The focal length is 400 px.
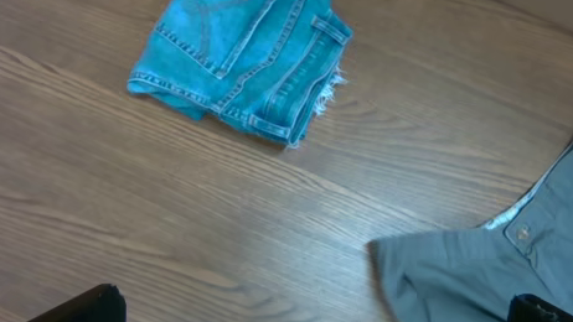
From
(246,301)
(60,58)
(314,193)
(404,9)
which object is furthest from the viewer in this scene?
(404,9)

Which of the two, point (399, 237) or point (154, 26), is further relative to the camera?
point (154, 26)

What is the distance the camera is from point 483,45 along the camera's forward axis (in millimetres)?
591

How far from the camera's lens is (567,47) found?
1.956 feet

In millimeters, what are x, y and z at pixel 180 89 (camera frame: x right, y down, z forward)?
(-125, -85, 494)

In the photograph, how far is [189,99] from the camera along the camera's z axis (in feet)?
1.617

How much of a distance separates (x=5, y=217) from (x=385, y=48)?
53.7 cm

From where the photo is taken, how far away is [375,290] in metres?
0.493

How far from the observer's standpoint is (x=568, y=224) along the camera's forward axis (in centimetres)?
52.3

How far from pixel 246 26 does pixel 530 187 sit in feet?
1.454

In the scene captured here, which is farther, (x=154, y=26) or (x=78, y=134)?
(x=154, y=26)

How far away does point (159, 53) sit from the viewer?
51.1 cm

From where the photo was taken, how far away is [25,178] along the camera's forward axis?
0.516 meters

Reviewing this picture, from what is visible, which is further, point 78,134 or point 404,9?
point 404,9

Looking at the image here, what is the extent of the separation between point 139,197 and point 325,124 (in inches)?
10.06

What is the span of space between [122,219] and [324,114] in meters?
0.289

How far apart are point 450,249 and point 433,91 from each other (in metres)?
0.225

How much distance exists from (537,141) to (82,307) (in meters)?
0.623

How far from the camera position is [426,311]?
48.8 cm

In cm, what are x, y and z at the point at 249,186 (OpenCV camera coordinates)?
(-4.6, 3.3, 52.2)

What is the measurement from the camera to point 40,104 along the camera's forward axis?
542 millimetres

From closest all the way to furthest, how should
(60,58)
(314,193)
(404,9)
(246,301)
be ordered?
(246,301) < (314,193) < (60,58) < (404,9)

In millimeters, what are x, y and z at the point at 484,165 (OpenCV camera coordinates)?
(276, 6, 541)
